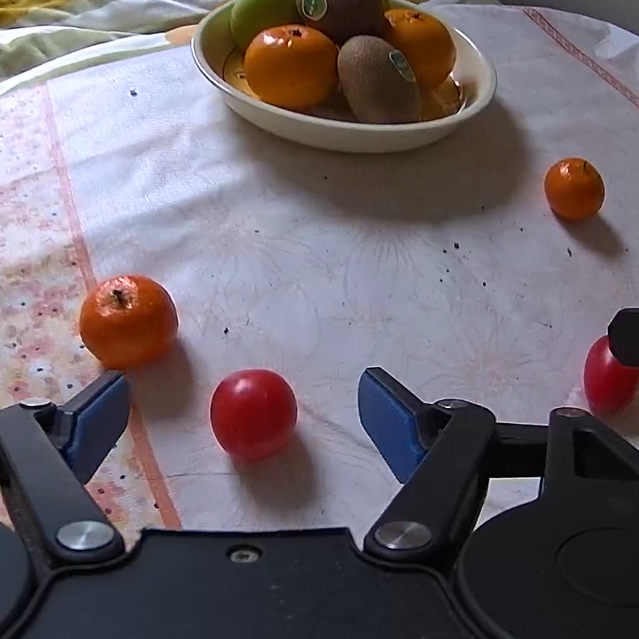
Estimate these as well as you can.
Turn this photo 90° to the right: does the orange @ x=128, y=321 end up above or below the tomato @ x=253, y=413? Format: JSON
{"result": "above"}
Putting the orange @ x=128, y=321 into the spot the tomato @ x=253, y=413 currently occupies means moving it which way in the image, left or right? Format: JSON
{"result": "right"}
